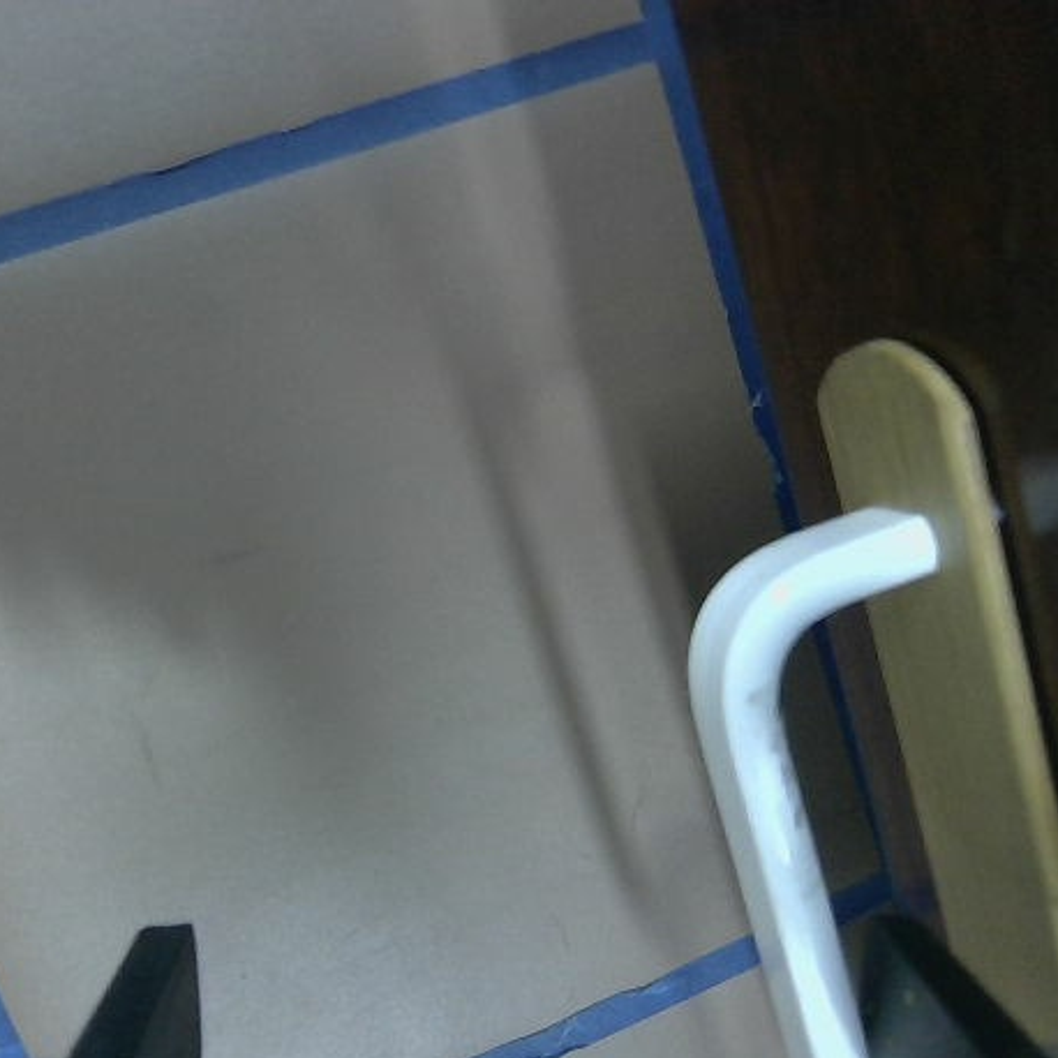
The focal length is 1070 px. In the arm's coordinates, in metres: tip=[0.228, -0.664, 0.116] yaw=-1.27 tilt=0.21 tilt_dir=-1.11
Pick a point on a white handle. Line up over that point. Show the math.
White handle: pixel (763, 738)
Spot straight below the gripper: (394, 749)
Gap right in the image ≈ 0.040 m
Gap up in the image ≈ 0.028 m
Image right, in the arm's axes = (cos(yaw), sin(yaw)) = (cos(-1.27), sin(-1.27)) = (0.296, -0.955)
Image up, in the arm's axes = (-sin(yaw), cos(yaw)) = (0.955, 0.296)
Move = gap right × image right + gap up × image up = 0.040 × (0.296, -0.955) + 0.028 × (0.955, 0.296) = (0.039, -0.030) m
Target = tip + move = (0.228, -0.664) + (0.039, -0.030) = (0.267, -0.694) m
Distance to move = √(0.039² + (-0.030)²) = 0.049 m
Lined up before the move (within 0.02 m)? 0.049 ≥ 0.02, so no
